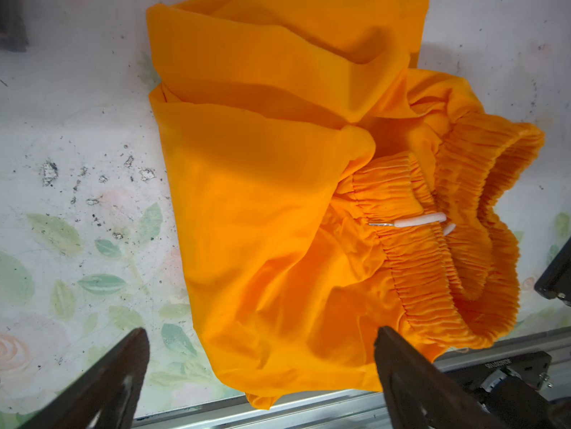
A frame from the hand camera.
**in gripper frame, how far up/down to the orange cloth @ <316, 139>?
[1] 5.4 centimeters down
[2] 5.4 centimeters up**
[2] 5.4 centimeters up

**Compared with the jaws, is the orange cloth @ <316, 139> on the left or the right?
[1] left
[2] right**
[2] right

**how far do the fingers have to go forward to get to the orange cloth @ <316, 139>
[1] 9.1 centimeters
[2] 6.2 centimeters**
[1] 9.1 centimeters

